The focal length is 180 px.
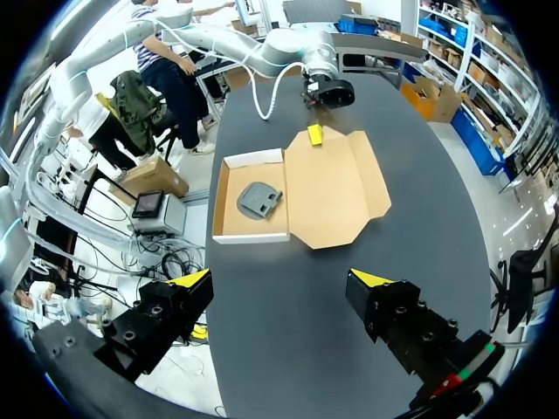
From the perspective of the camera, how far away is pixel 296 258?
327 mm

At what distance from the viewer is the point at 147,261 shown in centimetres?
94.6

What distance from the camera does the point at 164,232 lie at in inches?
41.45

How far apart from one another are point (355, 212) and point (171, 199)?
1.14 meters

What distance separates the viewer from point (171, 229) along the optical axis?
1.03m

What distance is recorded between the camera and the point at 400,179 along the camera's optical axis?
361mm

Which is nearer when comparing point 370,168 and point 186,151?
point 370,168

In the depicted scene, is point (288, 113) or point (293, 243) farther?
point (288, 113)

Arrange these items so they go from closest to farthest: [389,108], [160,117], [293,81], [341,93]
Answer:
[341,93], [389,108], [293,81], [160,117]

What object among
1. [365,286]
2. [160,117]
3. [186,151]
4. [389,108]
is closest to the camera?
[365,286]

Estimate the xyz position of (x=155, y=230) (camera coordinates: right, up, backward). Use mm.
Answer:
(-841, -132, -1017)

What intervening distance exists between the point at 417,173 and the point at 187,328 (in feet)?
1.66

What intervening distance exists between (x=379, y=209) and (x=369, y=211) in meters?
0.02

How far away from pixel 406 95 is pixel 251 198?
2118 millimetres

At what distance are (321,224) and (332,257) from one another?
69mm

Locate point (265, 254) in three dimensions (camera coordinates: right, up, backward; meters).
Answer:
(-0.032, -0.083, -0.339)

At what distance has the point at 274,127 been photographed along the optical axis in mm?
486

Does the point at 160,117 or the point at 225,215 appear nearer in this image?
the point at 225,215

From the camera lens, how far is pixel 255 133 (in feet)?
1.60

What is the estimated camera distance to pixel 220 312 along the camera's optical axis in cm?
29.9

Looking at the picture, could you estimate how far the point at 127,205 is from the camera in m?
1.30

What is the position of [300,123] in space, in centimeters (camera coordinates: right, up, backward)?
(5.4, 24.5, -47.8)

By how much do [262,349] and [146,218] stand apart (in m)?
1.15
